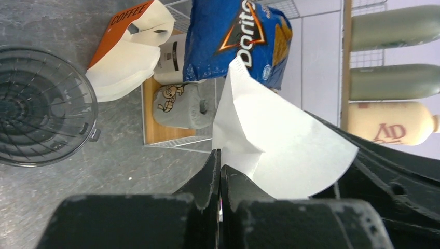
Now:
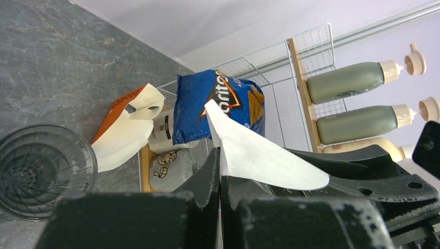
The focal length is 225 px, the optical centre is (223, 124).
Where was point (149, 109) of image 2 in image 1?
[156, 32]
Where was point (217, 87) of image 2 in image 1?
[241, 15]
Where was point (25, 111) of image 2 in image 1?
[1, 18]
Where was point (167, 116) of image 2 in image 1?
[175, 42]
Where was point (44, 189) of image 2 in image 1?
[36, 124]
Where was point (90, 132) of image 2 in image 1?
[86, 54]
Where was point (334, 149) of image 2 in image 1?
[360, 107]
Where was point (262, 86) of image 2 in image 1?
[290, 19]
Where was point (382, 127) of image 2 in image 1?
[423, 91]
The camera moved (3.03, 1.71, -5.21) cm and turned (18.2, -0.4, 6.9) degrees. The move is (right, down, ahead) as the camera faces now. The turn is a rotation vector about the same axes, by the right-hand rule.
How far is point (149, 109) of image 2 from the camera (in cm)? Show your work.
In image 1: (156, 32)
Lens distortion: small
With the camera's turn undone = (156, 32) rotated by (-18.2, 0.4, -6.9) degrees = (156, 116)
Disparity in x = 156 - 149 = 7 px, too small to triangulate
Estimated depth ≈ 52.4 cm
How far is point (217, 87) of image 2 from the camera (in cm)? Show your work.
In image 1: (241, 15)
Lens distortion: small
With the camera's turn undone = (241, 15) rotated by (-18.2, 0.4, -6.9) degrees = (233, 92)
Disparity in x = 233 - 217 = 16 px
Pixels from centre = 233 - 223 = 10 px
Depth = (focal length * move right - pixels from centre * move ahead) / disparity = (225 * 3.03 - 10 * (-5.21)) / 16 = (681.75 - (-52.1)) / 16 = 733.85 / 16 = 45.9 cm
